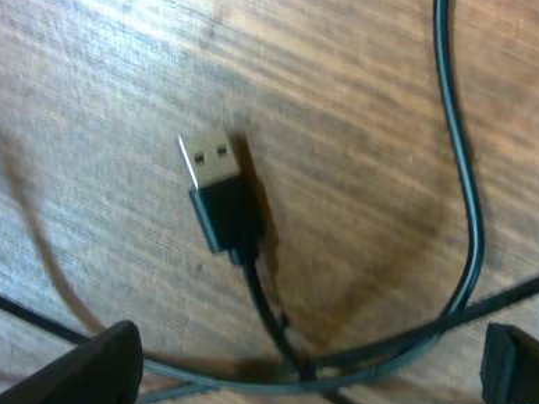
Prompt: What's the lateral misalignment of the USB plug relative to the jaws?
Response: Roughly 0.02 meters to the left for the USB plug.

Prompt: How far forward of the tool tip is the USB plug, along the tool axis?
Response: Still 0.03 meters.

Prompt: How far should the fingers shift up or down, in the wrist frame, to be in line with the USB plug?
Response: Offset is 0.02 meters up.

